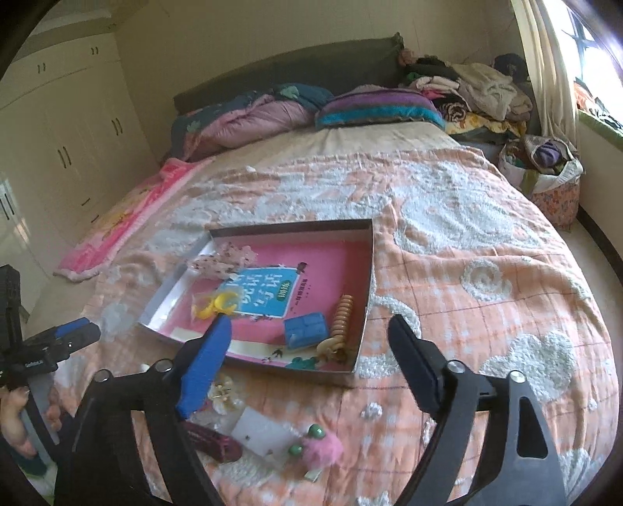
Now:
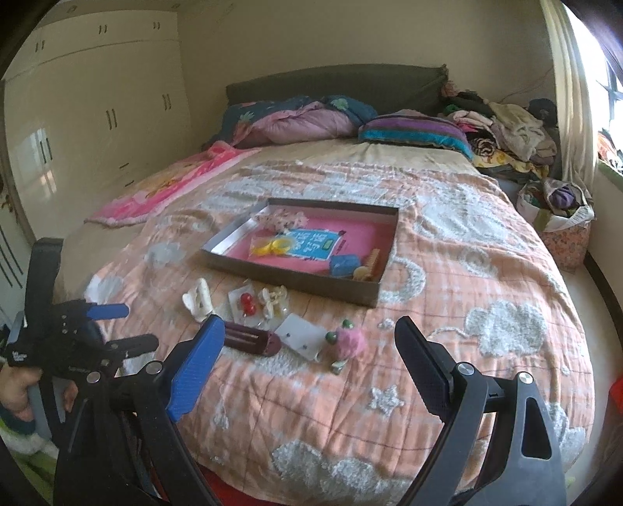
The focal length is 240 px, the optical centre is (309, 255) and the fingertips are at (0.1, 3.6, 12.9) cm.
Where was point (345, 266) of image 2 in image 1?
[305, 337]
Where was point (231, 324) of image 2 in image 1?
[182, 422]
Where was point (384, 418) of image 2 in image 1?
out of view
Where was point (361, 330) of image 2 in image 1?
[337, 429]
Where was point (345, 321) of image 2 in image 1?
[312, 427]
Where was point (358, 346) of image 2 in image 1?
[333, 458]
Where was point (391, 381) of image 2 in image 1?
[381, 487]
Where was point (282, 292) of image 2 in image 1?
[229, 385]
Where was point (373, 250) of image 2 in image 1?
[343, 297]
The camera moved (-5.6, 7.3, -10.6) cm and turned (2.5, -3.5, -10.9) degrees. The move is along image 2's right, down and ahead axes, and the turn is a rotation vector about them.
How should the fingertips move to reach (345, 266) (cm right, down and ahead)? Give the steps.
In image 1: (305, 337)
Lens distortion: small
Corrected for the turn = (305, 337) rotated by (-2.5, 3.5, 10.9) degrees = (303, 348)
Disparity in y = 348 - 266 = 82 px
Pixels from centre = 348 - 255 = 93 px
Depth = (focal length × move down - pixels from centre × move ahead) / disparity = (240 × 7.3 - 93 × (-10.6)) / 82 = (1752 - (-985.8)) / 82 = 2737.8 / 82 = 33.4 cm
Right of the camera = (x - centre x) × depth / focal length = (345 - 309) × 33.4 / 240 = 5.0 cm
Down from the camera = (y - centre y) × depth / focal length = (266 - 255) × 33.4 / 240 = 1.5 cm
Offset = (right, down, depth) - fingertips = (5.0, 1.5, 33.4) - (0.1, 3.6, 12.9) = (4.9, -2.1, 20.5) cm
If I closed now, would that point be between the fingertips? no
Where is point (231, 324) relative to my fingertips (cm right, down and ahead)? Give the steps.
In image 1: (182, 422)
Lens distortion: too large to triangulate
Estimated depth ≈ 29.3 cm
Right of the camera ≈ -10.3 cm
Down from the camera ≈ 9.1 cm
Offset = (right, down, depth) - fingertips = (-10.3, 9.1, 29.3) - (0.1, 3.6, 12.9) = (-10.4, 5.5, 16.4) cm
If I closed now, would that point be between the fingertips? no
